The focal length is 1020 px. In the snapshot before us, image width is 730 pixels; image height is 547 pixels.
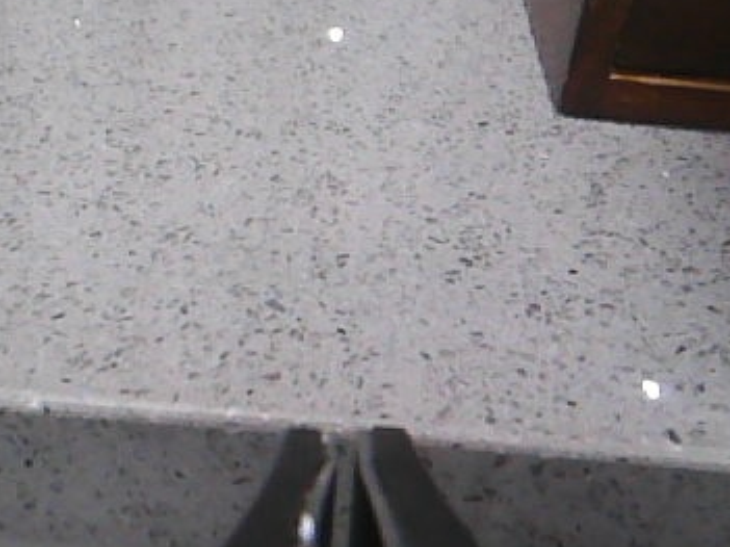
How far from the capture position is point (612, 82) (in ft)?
0.91

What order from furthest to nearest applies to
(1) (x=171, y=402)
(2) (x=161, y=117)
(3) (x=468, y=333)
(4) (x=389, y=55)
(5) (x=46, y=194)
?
(4) (x=389, y=55), (2) (x=161, y=117), (5) (x=46, y=194), (3) (x=468, y=333), (1) (x=171, y=402)

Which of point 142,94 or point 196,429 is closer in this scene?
point 196,429

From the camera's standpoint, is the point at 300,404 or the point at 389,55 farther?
the point at 389,55

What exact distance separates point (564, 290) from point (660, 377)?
2.9 cm

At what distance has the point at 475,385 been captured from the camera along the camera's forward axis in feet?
0.65

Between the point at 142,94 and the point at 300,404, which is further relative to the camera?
the point at 142,94

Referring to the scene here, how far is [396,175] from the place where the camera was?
250mm

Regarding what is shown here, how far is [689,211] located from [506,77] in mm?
74

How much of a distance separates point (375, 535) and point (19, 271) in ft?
0.46

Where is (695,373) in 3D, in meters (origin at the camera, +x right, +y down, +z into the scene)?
(0.065, 0.019, 0.206)

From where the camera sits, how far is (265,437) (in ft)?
0.62

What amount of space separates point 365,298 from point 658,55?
0.12 m

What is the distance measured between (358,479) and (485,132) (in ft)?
0.59

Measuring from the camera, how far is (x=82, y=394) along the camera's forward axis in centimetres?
18.7

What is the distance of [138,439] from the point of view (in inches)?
7.52

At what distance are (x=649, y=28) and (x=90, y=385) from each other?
17.2cm

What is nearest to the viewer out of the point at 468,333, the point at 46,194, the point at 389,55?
the point at 468,333

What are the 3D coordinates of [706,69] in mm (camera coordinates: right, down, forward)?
(92, -55, 277)

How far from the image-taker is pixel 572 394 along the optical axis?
19.8 centimetres

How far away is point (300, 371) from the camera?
196 millimetres

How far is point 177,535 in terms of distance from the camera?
0.671ft

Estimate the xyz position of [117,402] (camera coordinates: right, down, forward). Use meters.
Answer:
(-0.045, 0.023, 0.187)
